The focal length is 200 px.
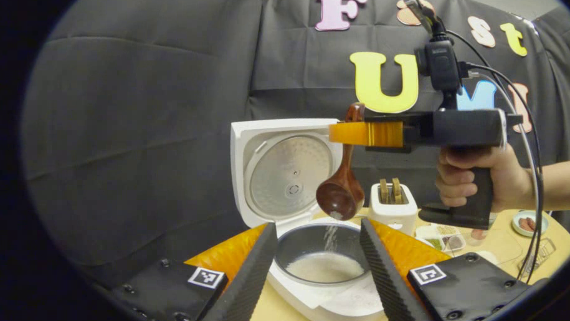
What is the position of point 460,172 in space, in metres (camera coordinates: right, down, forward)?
(0.151, 0.019, 0.123)

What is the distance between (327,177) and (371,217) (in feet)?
0.674

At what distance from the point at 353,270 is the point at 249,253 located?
16.38 inches

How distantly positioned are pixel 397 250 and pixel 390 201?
506 mm

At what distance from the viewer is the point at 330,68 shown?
0.827 meters

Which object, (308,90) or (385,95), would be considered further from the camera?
(308,90)

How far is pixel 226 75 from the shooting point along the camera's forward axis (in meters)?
0.818

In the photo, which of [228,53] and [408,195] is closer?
[408,195]

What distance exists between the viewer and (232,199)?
0.944 m

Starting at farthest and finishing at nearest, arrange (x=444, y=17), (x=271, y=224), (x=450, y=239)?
(x=444, y=17) > (x=450, y=239) > (x=271, y=224)

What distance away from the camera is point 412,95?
0.716 metres

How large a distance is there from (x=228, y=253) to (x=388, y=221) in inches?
19.36

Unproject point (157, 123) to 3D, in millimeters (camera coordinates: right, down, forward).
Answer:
(-466, -129, 596)

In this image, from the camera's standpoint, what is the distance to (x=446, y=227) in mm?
499

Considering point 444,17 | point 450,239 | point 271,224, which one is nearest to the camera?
point 271,224

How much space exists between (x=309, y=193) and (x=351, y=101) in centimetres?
59.6

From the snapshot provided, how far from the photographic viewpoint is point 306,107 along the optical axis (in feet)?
2.939

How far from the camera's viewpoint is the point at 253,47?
0.917 meters

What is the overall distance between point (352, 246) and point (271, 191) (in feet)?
0.848

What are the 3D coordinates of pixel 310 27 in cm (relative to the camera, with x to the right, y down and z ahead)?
(10.5, -79.1, 81.5)

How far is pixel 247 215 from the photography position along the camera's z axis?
37.1cm

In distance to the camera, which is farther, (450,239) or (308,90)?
(308,90)

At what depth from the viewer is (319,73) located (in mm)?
848
